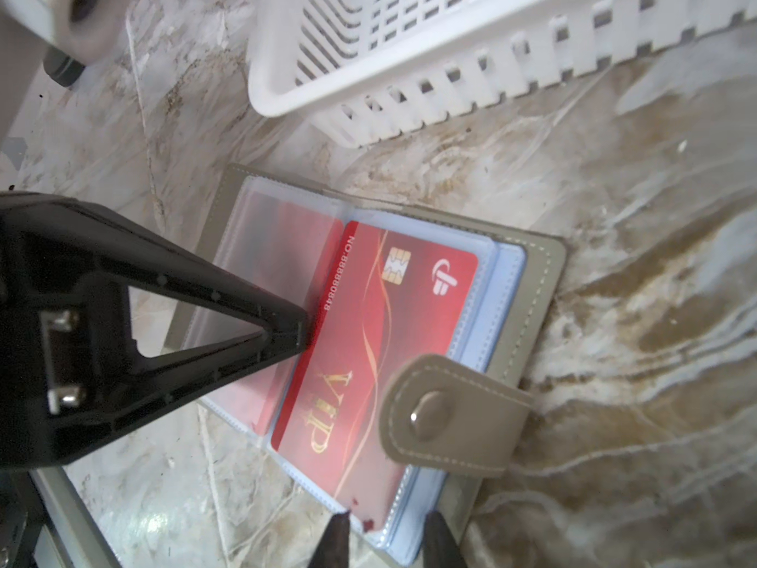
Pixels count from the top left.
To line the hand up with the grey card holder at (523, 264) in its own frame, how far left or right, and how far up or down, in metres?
0.040 metres to the right / 0.053 metres up
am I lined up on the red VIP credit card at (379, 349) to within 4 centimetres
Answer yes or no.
Yes
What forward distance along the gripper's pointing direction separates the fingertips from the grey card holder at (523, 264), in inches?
1.7 inches
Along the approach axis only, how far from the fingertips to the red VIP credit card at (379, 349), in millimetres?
44 millimetres
